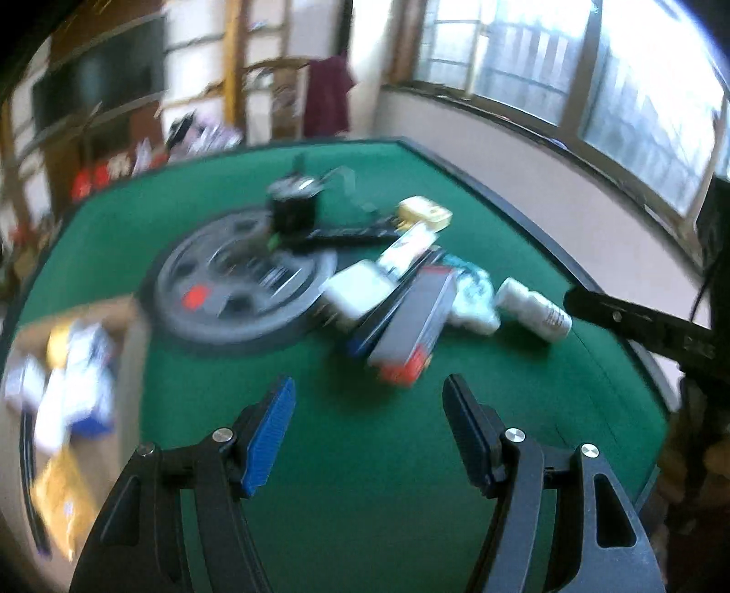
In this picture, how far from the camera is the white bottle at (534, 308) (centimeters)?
Approximately 21.0 centimeters

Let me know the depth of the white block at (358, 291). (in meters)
Approximately 0.216 meters

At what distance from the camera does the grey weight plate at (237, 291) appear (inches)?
Approximately 9.3 inches

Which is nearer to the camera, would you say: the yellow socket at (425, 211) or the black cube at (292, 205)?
The black cube

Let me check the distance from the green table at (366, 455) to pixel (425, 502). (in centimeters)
Approximately 5.0 centimeters

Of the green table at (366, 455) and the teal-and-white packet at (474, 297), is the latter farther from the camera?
Yes

